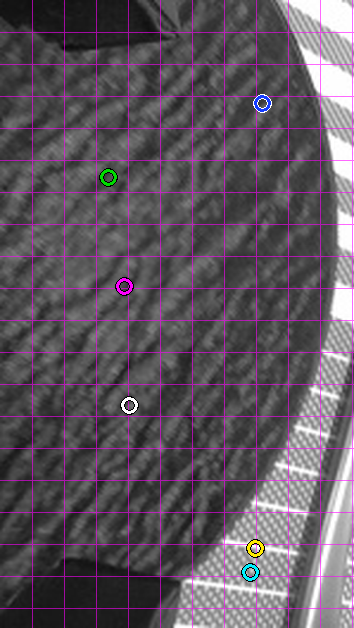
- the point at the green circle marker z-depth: 12.9 centimetres
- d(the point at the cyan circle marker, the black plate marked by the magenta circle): 9.9 centimetres
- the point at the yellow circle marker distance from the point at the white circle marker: 6.9 centimetres
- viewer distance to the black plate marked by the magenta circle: 13.3 centimetres
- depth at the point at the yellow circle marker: 16.7 centimetres
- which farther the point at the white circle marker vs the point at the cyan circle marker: the point at the cyan circle marker
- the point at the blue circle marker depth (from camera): 13.2 centimetres
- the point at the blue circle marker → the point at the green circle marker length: 4.6 centimetres
